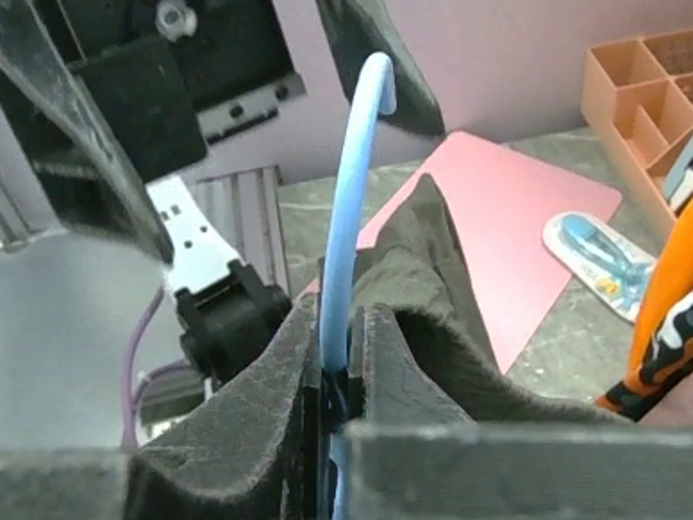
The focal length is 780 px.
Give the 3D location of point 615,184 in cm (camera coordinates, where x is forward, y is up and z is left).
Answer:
(84.2, 8.3, -29.8)

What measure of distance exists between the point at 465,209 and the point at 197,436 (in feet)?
2.552

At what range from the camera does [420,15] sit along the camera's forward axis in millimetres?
806

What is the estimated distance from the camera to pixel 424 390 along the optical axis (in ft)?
0.313

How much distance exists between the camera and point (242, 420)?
0.285 ft

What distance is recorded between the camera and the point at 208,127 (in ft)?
0.975

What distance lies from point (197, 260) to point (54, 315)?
0.278 meters

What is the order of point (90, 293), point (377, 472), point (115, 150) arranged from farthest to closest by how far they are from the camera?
point (90, 293) → point (115, 150) → point (377, 472)

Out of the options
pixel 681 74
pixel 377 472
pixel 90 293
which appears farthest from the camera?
pixel 681 74

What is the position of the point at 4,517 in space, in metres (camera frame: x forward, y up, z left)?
(0.033, -0.010, 0.014)

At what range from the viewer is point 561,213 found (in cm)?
81.5

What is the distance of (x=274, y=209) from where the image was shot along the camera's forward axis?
2.879 ft

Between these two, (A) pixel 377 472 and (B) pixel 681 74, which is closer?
(A) pixel 377 472

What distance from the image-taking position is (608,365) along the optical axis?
0.695m

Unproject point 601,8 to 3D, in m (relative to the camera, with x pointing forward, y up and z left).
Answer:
(0.835, 0.280, -0.283)

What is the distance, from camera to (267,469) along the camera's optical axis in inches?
2.71

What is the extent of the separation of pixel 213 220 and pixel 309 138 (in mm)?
145

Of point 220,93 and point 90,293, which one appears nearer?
point 220,93

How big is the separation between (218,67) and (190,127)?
2.9 cm

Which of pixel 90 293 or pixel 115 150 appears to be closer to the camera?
pixel 115 150

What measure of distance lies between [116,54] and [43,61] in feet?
0.119

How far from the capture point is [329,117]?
0.874 m

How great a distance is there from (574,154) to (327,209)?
292 millimetres
